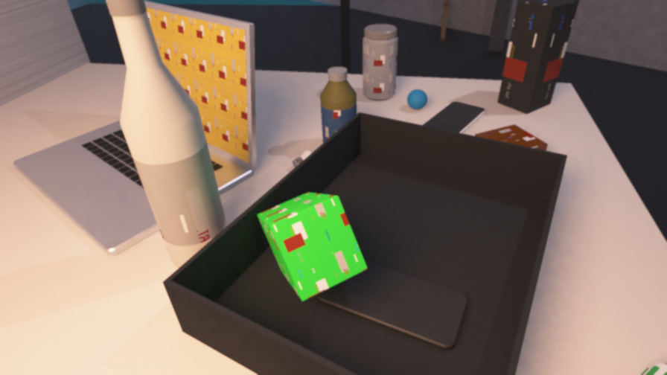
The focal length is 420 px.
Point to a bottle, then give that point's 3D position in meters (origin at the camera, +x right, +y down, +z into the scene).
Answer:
(166, 140), at (-0.160, -0.045, 0.403)

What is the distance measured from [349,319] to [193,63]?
0.474 m

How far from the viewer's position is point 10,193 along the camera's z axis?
65.1 centimetres

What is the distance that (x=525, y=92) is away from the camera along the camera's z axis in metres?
0.786

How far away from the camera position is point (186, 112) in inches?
16.15

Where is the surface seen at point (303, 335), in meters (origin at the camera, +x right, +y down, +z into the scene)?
(-0.030, 0.148, 0.419)

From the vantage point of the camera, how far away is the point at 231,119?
65.1 centimetres

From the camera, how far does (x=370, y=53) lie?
82.3 centimetres

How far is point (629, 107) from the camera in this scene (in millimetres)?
2396

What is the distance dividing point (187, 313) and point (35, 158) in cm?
51.4

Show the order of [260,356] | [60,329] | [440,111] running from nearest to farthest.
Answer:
[260,356] < [60,329] < [440,111]

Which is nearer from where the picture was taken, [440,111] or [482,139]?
[482,139]

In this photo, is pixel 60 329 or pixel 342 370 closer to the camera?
pixel 342 370

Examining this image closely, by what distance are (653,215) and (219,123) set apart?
1732 mm

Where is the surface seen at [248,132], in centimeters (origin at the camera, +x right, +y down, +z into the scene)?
(-12.9, -8.3, 63.4)

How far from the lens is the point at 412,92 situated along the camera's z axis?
2.680ft

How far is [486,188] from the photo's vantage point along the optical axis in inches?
23.95

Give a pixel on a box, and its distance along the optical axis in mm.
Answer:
(313, 242), 370 mm

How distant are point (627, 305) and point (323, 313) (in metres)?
0.317

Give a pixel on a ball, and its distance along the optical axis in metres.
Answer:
(417, 99), 0.810 metres
